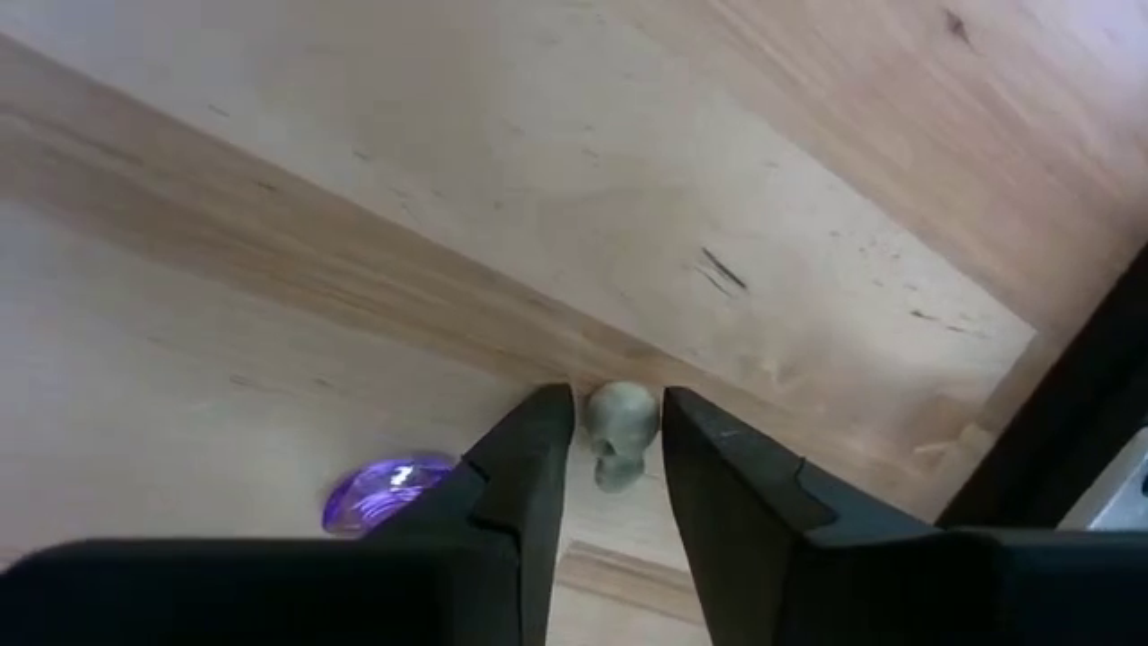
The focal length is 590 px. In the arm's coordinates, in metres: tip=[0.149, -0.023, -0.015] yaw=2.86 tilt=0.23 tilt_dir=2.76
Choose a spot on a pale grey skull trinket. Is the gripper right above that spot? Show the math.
Pale grey skull trinket: pixel (621, 426)
Where the gripper would land: (627, 419)
Gap right in the picture ~ -0.002 m
Gap up in the picture ~ -0.001 m
Picture right, in the arm's axes = (cos(yaw), sin(yaw)) = (cos(2.86), sin(2.86)) = (-0.961, 0.278)
Picture up, in the arm's axes = (-sin(yaw), cos(yaw)) = (-0.278, -0.961)
Move = gap right * picture right + gap up * picture up = -0.002 * (-0.961, 0.278) + (-0.001) * (-0.278, -0.961) = (0.002, 0.000) m
New position = tip + move = (0.149, -0.023) + (0.002, 0.000) = (0.151, -0.023) m
Distance to move = sqrt(0.002**2 + 0.000**2) = 0.002 m
Lined up (within 0.02 m)? 0.002 < 0.02, so yes
